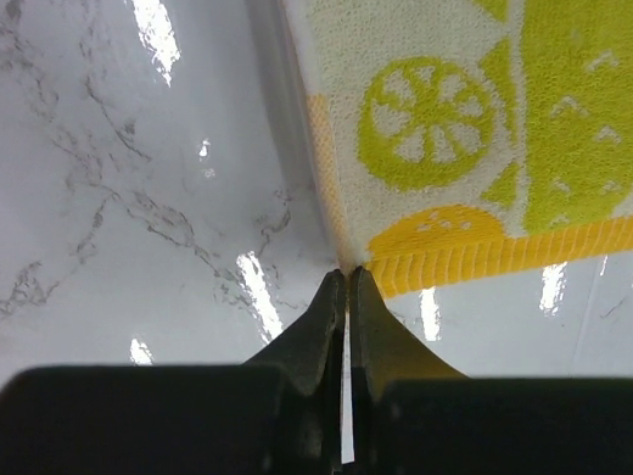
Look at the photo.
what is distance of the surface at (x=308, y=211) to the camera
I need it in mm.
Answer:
Looks like 147mm.
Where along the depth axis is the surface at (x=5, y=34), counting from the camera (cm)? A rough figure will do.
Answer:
The depth is 11cm.
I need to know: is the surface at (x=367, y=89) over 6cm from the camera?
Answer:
Yes
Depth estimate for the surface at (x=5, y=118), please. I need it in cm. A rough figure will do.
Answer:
I'd say 12cm.
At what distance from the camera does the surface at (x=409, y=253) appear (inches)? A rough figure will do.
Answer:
Around 6in.
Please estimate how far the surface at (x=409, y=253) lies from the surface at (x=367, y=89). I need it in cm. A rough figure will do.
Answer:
They're about 6cm apart.
